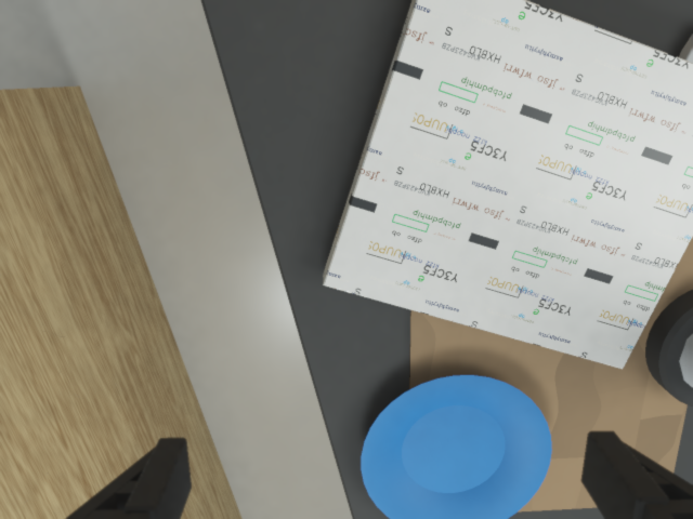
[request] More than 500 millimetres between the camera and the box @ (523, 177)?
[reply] no
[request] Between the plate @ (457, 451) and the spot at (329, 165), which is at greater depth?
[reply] the plate @ (457, 451)
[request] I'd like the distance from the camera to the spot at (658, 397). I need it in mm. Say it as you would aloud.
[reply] four hundred thirteen millimetres
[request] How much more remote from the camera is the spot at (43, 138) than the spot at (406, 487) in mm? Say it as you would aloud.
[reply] three hundred sixty millimetres
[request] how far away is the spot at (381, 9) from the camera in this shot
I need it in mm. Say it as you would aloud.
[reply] three hundred twenty-two millimetres
